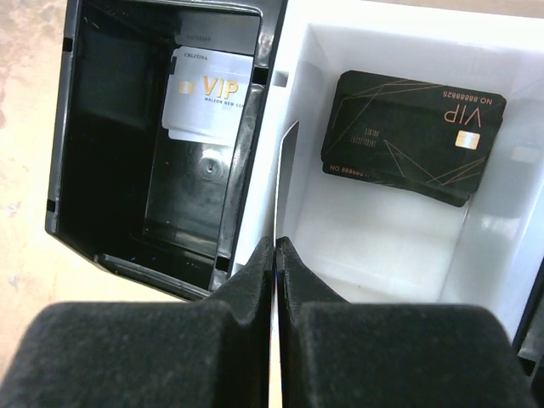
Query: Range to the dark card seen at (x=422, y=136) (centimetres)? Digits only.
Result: 18.5
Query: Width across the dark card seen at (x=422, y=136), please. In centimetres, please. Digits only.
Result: 5.8
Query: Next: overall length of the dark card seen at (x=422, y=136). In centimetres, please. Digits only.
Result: 8.9
